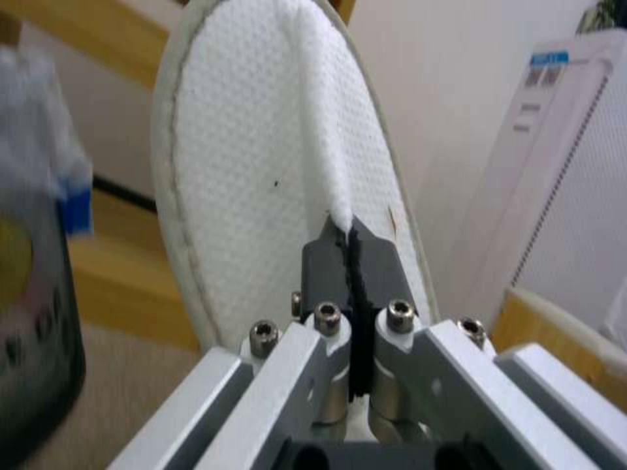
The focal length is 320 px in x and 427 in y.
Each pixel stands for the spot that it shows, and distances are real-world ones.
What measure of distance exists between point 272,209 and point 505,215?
1166 millimetres

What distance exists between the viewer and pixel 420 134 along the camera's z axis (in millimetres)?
1557

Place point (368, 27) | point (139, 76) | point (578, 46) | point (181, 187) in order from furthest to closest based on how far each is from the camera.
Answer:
point (368, 27)
point (578, 46)
point (139, 76)
point (181, 187)

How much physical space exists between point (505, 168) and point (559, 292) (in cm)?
37.4

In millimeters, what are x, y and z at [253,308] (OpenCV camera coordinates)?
(-30, 27, 155)

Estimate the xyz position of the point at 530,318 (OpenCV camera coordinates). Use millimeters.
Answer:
(564, 167, 822)

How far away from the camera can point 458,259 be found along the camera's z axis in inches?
49.12

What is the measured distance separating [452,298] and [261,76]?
4.040 feet

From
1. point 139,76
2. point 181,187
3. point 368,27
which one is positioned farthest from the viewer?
point 368,27

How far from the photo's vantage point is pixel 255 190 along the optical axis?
0.537 feet

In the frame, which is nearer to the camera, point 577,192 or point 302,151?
point 302,151

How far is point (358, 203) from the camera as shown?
168 mm

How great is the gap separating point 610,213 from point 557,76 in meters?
0.393

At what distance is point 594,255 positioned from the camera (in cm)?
109.6

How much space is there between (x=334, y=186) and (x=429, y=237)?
66.13 inches

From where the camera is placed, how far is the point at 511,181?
1.110 meters

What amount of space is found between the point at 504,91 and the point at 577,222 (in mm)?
777

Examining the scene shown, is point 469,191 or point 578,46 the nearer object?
point 578,46

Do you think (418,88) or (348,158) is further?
(418,88)

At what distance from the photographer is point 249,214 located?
6.35 inches

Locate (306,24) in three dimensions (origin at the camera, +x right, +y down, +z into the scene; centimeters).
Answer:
(-0.4, -8.5, 17.0)

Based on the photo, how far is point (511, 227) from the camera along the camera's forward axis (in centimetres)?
107.7

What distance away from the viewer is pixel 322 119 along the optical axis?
0.523 feet
